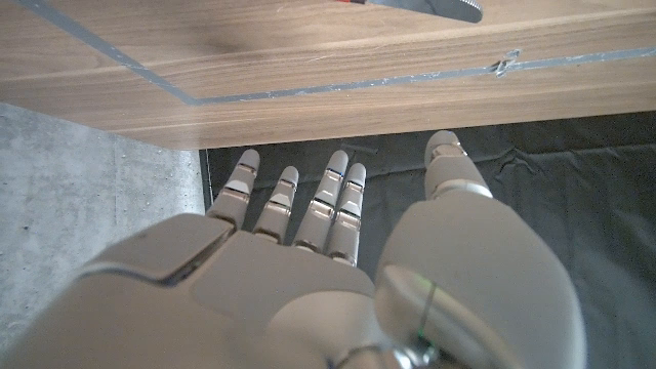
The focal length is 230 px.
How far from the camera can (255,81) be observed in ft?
0.940

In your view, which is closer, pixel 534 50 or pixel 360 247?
pixel 534 50

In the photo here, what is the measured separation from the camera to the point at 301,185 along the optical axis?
59.2 centimetres

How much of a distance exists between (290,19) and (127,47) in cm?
15.7

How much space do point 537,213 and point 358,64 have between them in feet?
1.823

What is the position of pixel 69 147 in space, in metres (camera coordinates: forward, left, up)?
(0.369, 0.426, 0.068)

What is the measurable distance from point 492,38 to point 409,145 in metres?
0.333

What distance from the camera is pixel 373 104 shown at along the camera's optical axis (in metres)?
0.378

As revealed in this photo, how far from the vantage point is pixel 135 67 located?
24.2 cm

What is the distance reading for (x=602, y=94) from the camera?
40.3 cm

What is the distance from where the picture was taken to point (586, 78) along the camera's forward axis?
339mm

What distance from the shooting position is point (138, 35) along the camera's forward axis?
0.653ft

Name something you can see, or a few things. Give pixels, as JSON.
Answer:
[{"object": "knife", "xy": [425, 7]}]

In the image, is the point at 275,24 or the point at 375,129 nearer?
the point at 275,24

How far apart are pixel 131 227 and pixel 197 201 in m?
0.169

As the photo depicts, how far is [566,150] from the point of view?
0.529 metres

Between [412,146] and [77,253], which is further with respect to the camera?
[412,146]

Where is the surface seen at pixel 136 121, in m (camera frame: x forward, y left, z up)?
(0.388, 0.333, 0.112)
